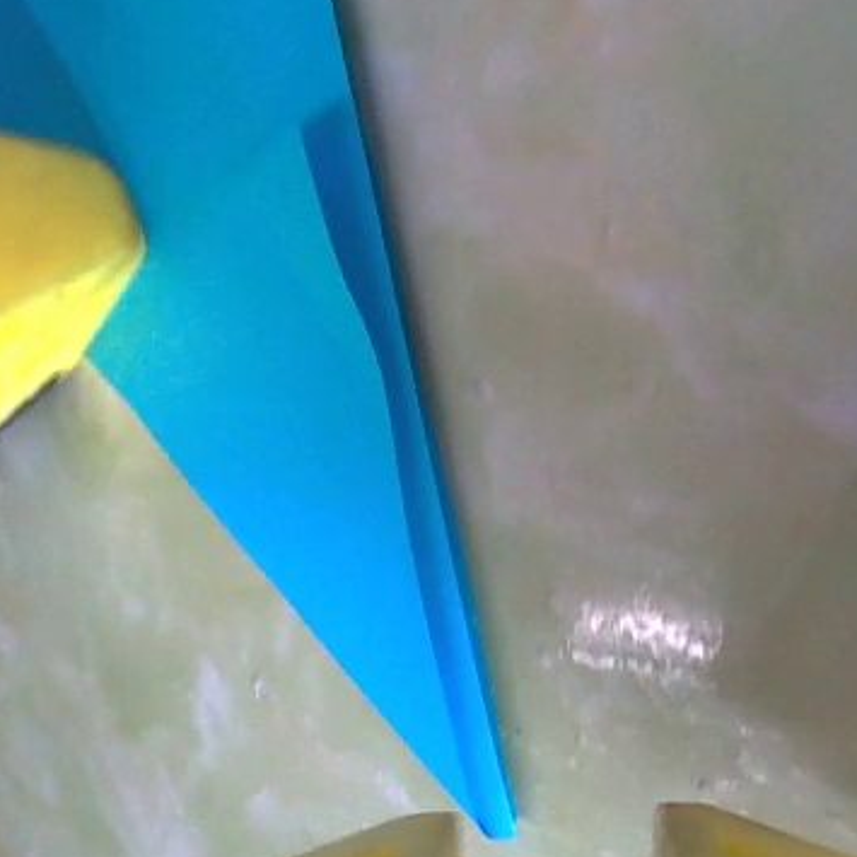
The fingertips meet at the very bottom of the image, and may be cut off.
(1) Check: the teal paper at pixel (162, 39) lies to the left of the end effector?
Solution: Yep
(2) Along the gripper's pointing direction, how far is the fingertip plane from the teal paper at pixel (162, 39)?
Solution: 3.3 inches
